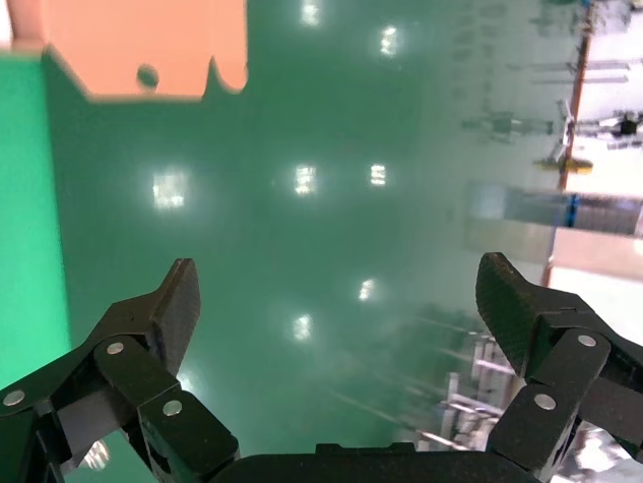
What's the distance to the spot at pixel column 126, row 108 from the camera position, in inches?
19.9 inches
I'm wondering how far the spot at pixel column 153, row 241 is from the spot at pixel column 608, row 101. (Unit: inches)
129.3 inches
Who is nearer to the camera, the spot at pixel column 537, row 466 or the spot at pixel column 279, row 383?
the spot at pixel column 537, row 466
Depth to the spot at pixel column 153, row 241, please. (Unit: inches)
22.3 inches
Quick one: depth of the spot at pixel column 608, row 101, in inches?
115.2 inches
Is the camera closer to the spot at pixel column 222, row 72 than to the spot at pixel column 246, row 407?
yes
